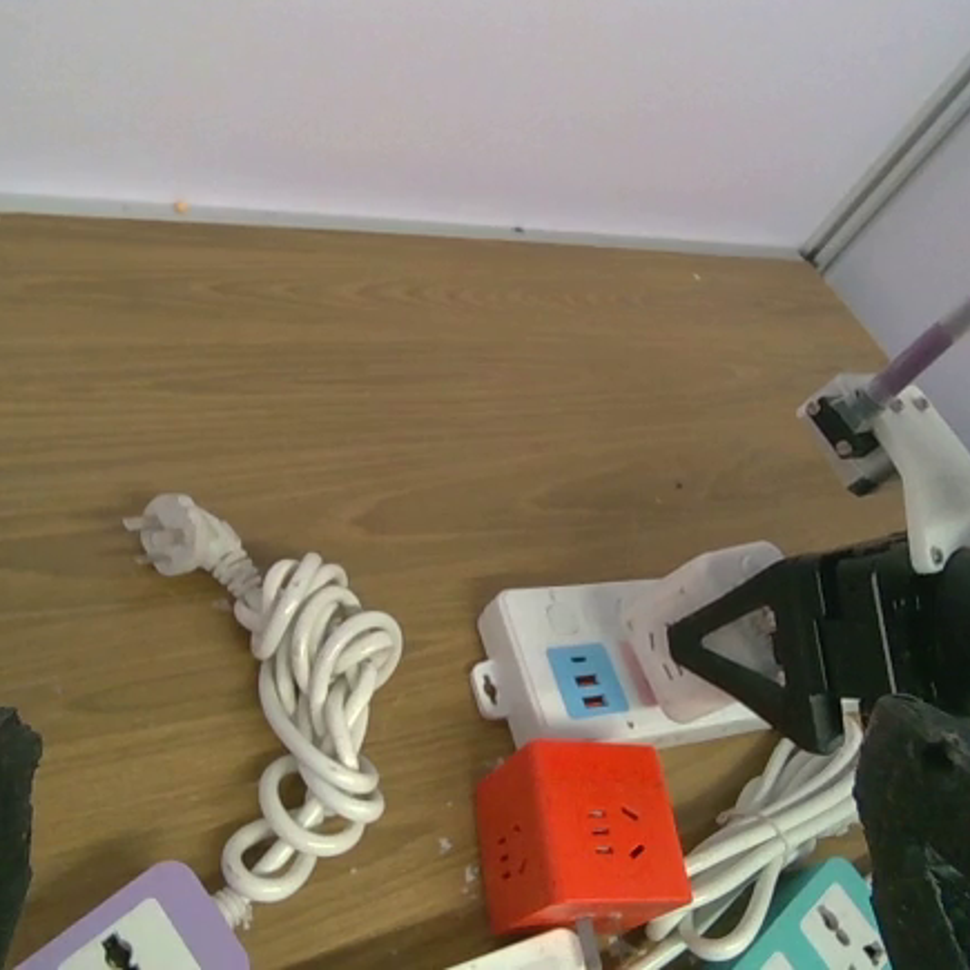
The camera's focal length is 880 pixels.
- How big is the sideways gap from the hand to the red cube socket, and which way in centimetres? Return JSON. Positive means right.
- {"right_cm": 5.0}
